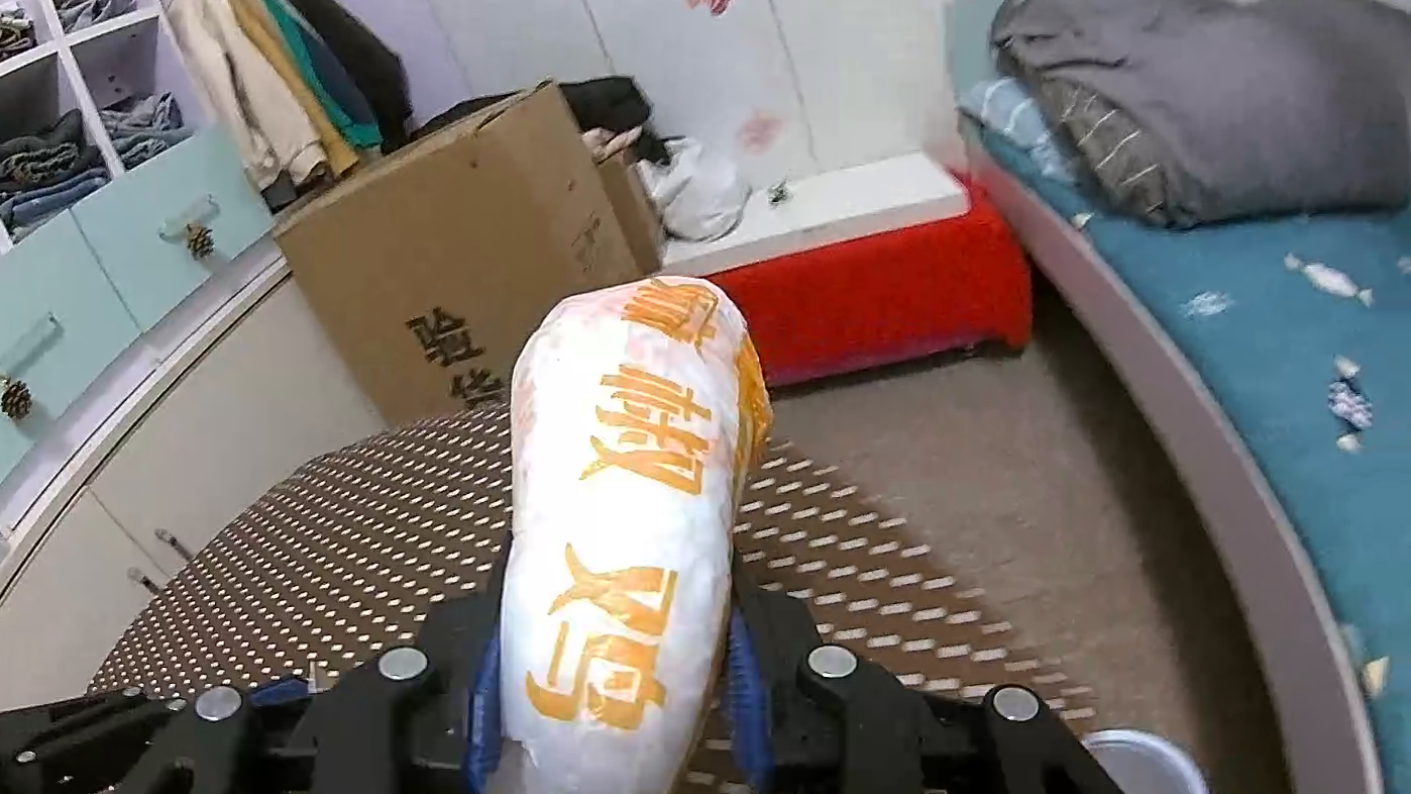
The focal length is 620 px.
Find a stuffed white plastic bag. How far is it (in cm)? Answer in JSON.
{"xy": [639, 389], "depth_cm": 10.3}
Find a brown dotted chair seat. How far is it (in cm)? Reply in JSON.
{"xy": [286, 585], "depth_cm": 31.6}
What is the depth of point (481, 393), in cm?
100.6
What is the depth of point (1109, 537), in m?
0.767
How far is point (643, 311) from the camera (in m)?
0.117
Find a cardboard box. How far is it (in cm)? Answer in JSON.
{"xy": [442, 252], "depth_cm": 85.4}
